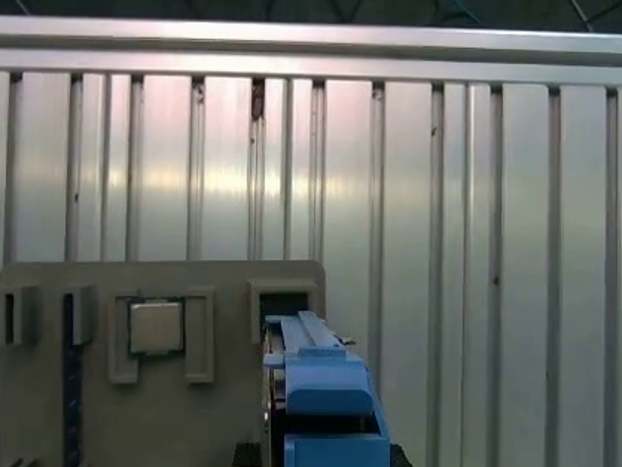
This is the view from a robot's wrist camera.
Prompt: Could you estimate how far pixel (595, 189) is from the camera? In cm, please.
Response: around 40.9 centimeters

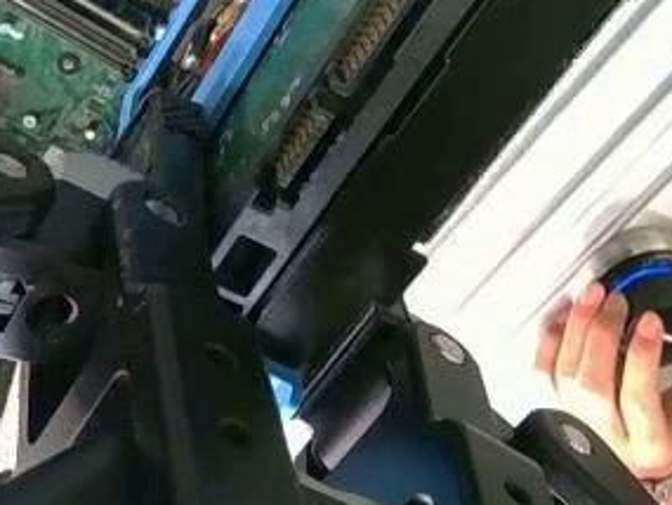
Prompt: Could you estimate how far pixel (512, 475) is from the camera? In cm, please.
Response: around 10.1 centimeters

